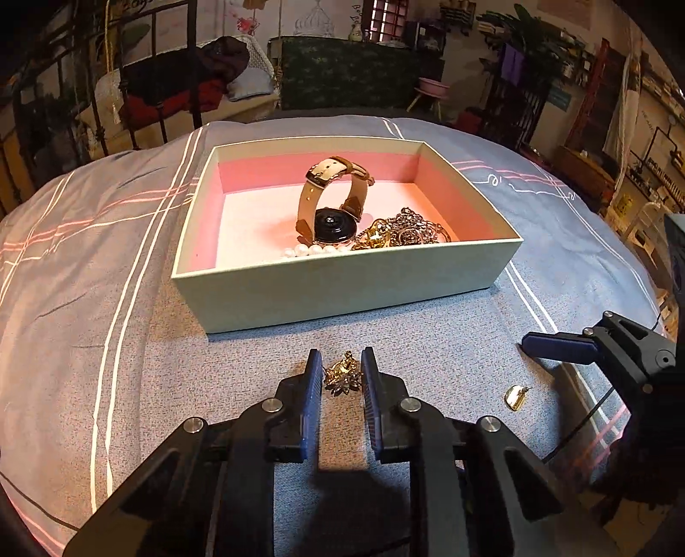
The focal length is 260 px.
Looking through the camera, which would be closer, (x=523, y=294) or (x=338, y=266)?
(x=338, y=266)

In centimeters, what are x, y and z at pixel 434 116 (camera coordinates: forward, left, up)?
(230.7, -101.7, 189.5)

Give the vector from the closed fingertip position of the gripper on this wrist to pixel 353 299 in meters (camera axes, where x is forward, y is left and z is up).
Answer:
(0.009, -0.006, 0.029)

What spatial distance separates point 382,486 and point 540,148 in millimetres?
2854

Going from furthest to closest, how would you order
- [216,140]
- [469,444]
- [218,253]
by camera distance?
[216,140], [218,253], [469,444]

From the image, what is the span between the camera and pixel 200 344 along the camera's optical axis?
12.8 centimetres

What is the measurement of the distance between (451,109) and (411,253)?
320.2 cm

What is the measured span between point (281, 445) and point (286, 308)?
76mm

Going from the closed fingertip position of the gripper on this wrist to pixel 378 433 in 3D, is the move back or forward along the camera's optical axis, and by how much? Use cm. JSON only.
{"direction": "back", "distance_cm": 5.9}

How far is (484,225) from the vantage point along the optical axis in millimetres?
173

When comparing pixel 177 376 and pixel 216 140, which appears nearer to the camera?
pixel 177 376

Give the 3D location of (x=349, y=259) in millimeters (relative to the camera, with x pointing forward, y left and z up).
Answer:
(115, -3, 13)

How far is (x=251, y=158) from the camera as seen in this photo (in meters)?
0.199

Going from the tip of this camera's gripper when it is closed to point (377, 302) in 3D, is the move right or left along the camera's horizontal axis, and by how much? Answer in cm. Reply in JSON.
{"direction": "right", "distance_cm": 2.0}

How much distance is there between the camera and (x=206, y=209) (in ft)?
0.502

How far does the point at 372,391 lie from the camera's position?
89 millimetres

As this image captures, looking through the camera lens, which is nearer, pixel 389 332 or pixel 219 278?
pixel 219 278

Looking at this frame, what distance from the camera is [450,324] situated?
15.3 centimetres

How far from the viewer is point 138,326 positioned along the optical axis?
13.5cm

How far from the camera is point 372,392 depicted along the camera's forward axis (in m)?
0.088

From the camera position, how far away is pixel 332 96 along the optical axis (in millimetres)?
1976

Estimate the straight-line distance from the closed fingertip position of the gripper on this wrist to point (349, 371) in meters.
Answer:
0.009

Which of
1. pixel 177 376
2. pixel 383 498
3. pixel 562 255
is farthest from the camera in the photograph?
pixel 562 255

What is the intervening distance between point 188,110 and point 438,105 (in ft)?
7.998

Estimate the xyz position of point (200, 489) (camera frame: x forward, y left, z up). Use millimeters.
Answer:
(47, 38, -53)

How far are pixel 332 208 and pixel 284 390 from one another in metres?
0.162

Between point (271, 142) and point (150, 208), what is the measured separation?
0.499ft
